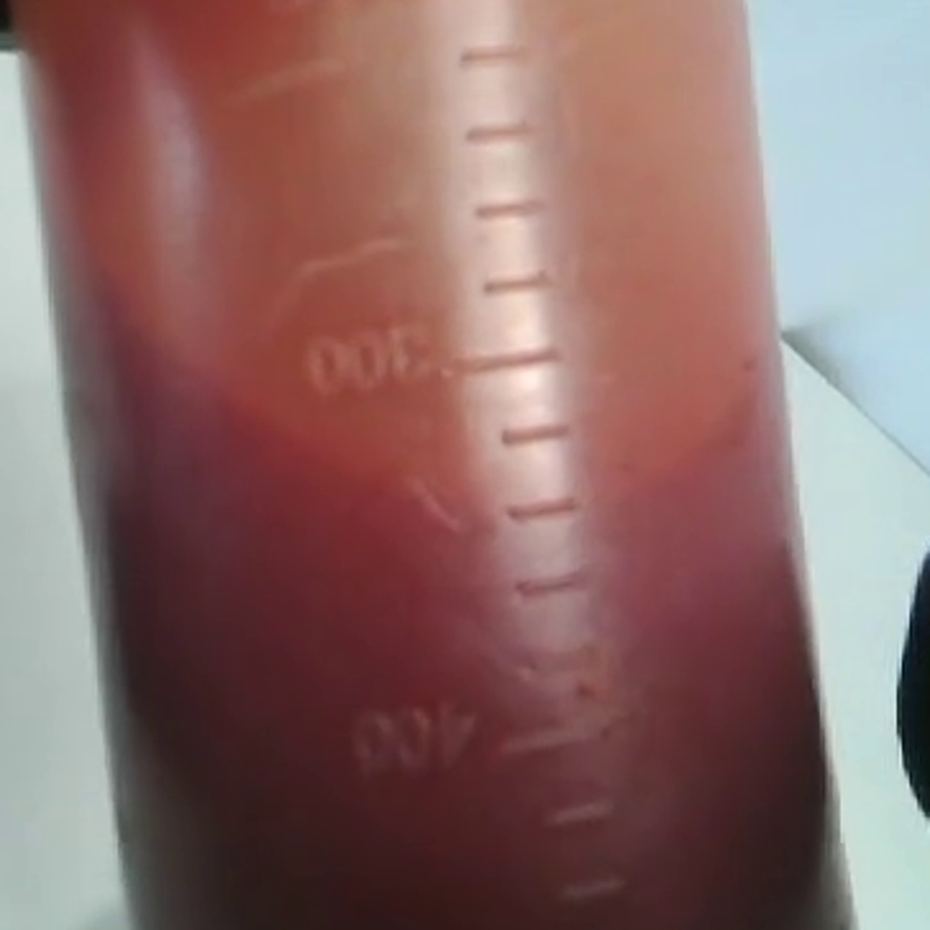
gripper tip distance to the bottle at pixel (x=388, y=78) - 7 cm
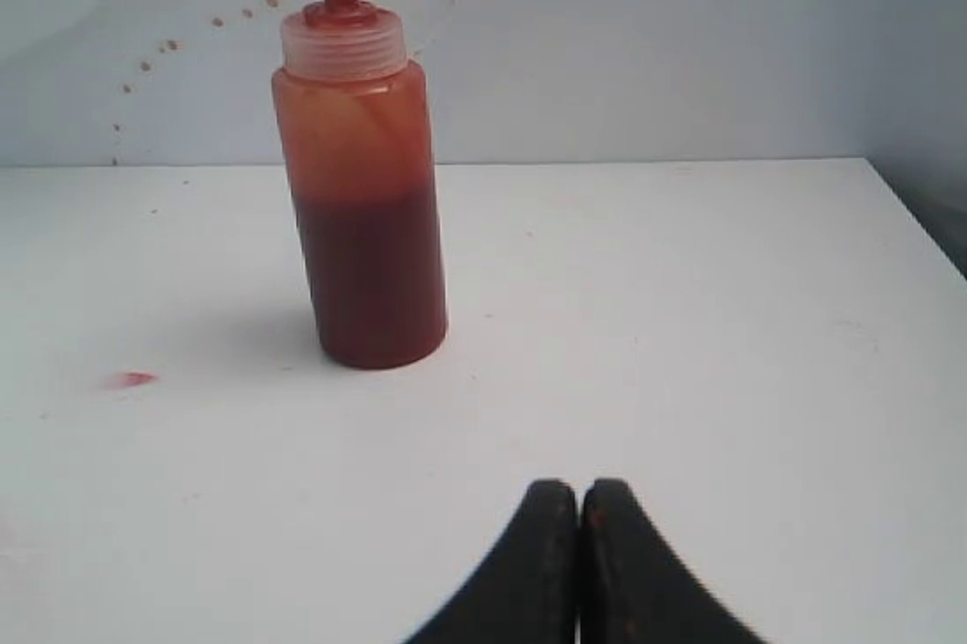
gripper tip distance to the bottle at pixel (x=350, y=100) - 34 cm
